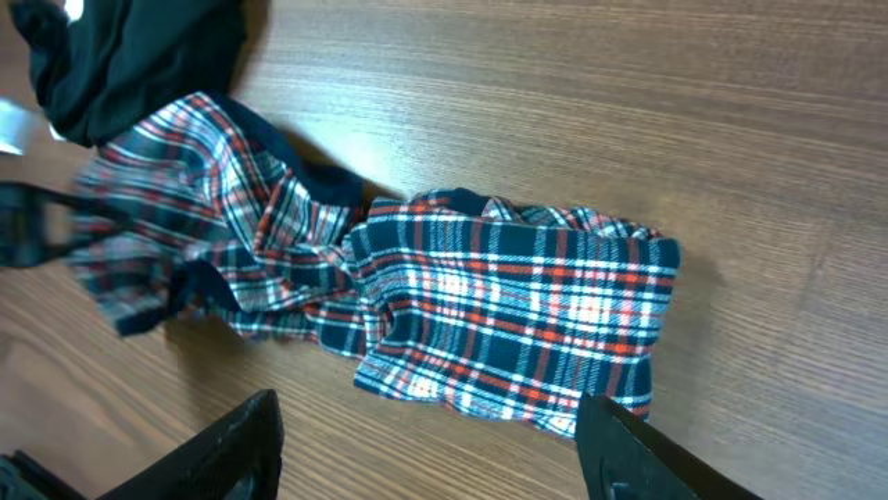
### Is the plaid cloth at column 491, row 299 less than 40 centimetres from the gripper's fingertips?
Yes.

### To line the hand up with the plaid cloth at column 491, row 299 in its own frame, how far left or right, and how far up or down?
Right: 3.1 centimetres, down: 7.4 centimetres.

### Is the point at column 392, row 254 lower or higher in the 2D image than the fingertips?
Higher.

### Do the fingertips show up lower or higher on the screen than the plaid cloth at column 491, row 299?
Lower.

